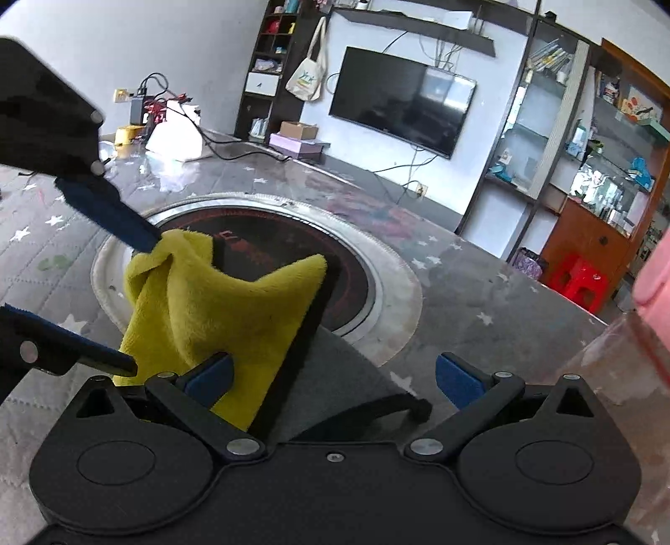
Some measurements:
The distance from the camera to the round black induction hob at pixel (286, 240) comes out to 35.0 centimetres.
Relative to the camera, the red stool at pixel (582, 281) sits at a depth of 154.1 centimetres.
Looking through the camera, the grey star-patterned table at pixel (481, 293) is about 36.9 centimetres away.
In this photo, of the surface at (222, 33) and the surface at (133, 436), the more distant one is the surface at (222, 33).
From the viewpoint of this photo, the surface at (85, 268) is 20.7 centimetres away.
